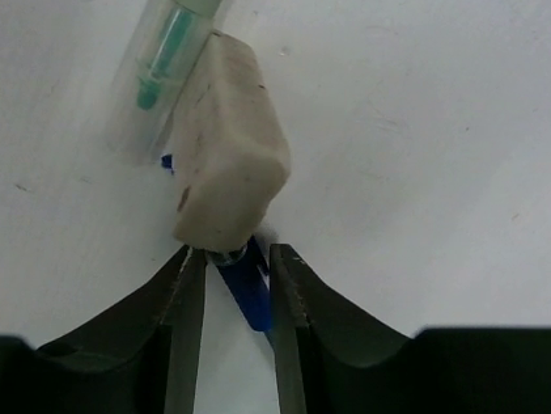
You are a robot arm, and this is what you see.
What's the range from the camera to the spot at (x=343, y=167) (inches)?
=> Around 5.5 inches
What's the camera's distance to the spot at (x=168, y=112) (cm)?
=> Around 11.7 centimeters
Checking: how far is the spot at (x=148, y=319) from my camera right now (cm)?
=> Around 8.8 centimeters
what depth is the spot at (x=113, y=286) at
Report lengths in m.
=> Around 0.151 meters
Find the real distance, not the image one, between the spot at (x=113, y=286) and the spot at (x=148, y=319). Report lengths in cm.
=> Around 6.9 centimeters
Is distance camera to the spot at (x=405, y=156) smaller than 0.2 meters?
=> Yep
